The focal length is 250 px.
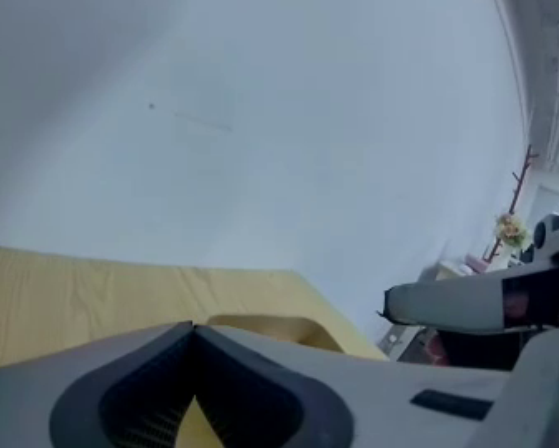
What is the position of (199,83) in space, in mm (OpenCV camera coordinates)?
(-101, -194, 300)

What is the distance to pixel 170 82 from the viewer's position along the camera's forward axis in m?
0.275

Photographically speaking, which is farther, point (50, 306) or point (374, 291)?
point (374, 291)

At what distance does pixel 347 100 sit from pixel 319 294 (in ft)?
1.284

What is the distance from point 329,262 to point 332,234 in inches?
3.38

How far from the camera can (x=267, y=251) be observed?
51.3 centimetres

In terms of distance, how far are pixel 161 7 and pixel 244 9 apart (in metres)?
0.124

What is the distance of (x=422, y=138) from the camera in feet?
2.344

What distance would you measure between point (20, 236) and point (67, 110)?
19.4cm

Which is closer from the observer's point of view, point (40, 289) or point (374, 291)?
point (40, 289)

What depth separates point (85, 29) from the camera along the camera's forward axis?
0.181m

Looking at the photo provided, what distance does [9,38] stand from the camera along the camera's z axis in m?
0.127

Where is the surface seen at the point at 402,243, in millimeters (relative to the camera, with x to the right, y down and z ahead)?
(428, 70, 894)

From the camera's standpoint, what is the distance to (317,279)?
66.5cm

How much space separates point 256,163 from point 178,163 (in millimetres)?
134

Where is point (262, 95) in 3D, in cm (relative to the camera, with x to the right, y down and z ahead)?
(-1.8, -20.0, 36.6)

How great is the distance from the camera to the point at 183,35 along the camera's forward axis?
25.8cm

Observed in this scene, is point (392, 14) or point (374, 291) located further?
point (374, 291)

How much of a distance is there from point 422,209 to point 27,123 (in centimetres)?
107.5

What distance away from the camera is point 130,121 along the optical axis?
26.5 centimetres

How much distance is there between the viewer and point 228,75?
0.319m

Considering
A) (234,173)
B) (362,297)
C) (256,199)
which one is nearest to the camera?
(234,173)

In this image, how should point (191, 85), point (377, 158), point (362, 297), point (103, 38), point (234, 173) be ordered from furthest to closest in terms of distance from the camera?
point (362, 297), point (377, 158), point (234, 173), point (191, 85), point (103, 38)
